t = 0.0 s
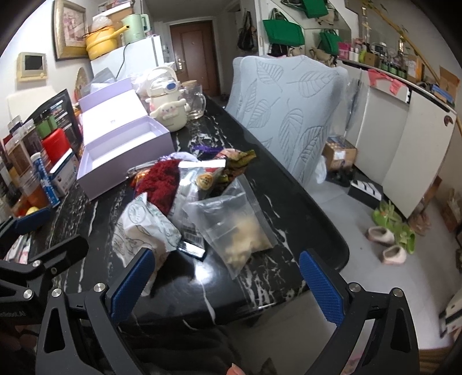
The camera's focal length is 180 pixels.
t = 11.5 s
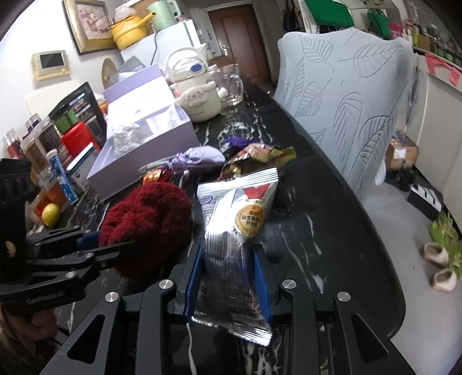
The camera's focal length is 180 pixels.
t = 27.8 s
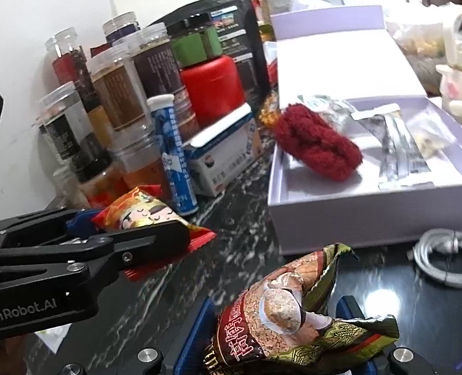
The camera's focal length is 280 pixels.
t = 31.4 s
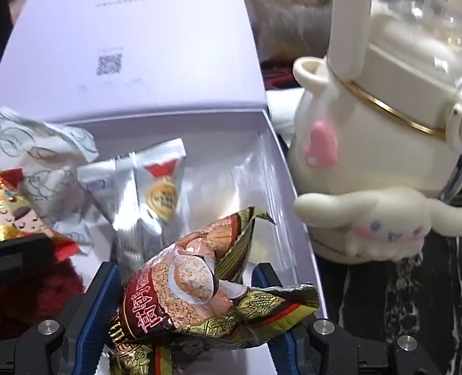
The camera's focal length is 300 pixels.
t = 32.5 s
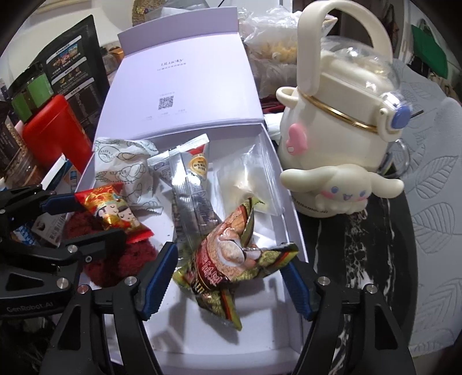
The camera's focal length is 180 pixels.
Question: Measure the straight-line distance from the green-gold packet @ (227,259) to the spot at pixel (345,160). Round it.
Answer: 4 inches

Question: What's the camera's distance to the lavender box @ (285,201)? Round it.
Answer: 5 inches

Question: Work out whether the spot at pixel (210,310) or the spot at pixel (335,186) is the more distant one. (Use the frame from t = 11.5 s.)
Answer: the spot at pixel (335,186)

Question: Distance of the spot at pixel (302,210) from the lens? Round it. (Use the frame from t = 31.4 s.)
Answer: 5 inches

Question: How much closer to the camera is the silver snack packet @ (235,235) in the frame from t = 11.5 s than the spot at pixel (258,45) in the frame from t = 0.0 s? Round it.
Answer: 51 inches

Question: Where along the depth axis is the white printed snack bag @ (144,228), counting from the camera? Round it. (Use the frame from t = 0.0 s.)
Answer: 6 inches

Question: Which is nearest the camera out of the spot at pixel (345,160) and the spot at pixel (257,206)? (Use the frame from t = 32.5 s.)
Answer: the spot at pixel (345,160)

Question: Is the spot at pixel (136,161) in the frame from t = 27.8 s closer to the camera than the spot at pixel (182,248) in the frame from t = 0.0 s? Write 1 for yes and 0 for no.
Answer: 0

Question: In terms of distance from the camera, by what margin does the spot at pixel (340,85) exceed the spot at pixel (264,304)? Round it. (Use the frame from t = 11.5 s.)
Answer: 9 inches

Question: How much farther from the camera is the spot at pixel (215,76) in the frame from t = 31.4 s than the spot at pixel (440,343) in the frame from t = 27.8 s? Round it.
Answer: 3 inches

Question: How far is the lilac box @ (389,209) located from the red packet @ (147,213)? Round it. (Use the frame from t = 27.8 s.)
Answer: 7 inches

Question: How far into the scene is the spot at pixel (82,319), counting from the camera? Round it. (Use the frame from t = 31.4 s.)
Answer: 3 inches

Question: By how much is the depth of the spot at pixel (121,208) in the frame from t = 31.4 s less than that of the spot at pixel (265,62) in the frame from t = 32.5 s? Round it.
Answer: 4 inches

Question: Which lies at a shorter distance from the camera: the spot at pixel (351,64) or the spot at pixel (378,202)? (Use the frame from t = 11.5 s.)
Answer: the spot at pixel (351,64)

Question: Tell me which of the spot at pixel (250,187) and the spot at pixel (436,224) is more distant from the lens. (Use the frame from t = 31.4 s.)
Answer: the spot at pixel (250,187)

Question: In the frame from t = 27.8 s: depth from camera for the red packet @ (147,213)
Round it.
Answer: 6 inches

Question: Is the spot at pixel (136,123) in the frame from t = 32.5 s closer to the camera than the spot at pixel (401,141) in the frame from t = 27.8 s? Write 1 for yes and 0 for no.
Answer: 1

